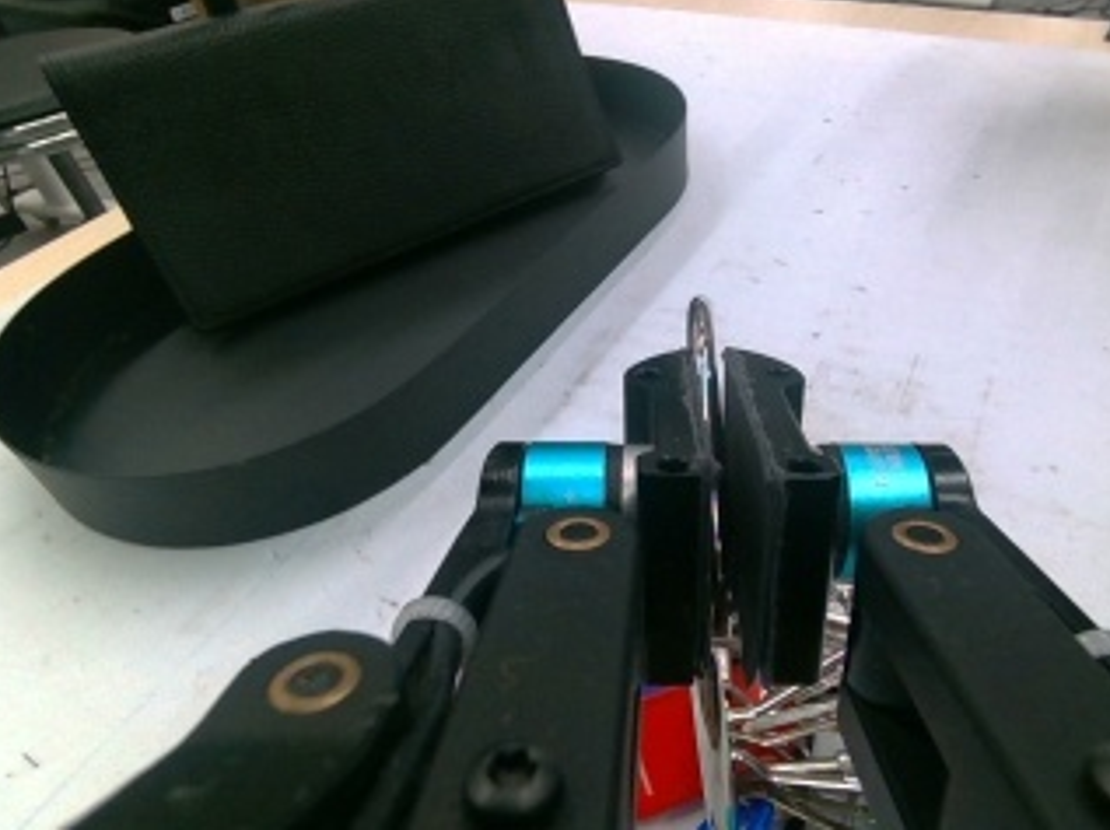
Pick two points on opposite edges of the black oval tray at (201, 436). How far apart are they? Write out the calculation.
Physical size ≈ 23.4 cm
Opposite edges: (18, 454), (664, 211)
Size in the image = sqrt((664 - 18)^2 + (454 - 211)^2) = 690 px
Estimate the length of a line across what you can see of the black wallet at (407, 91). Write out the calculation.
Physical size ≈ 18.3 cm
Opposite edges: (116, 197), (571, 32)
Size in the image = sqrt((571 - 116)^2 + (197 - 32)^2) = 484 px
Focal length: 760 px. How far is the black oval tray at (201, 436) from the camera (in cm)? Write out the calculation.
Depth = focal length * physical size / size in the image = 760 * 23.4 / 690 = 25.8 cm
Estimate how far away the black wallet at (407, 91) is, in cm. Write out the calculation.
Depth = focal length * physical size / size in the image = 760 * 18.3 / 484 = 28.7 cm
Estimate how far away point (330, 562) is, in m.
0.20
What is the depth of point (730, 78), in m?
0.42
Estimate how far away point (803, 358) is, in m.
0.25
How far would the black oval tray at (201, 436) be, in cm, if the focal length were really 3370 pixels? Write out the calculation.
Depth = focal length * physical size / size in the image = 3370 * 23.4 / 690 = 114.3 cm
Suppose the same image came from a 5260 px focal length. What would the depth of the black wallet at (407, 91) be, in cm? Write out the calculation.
Depth = focal length * physical size / size in the image = 5260 * 18.3 / 484 = 198.9 cm
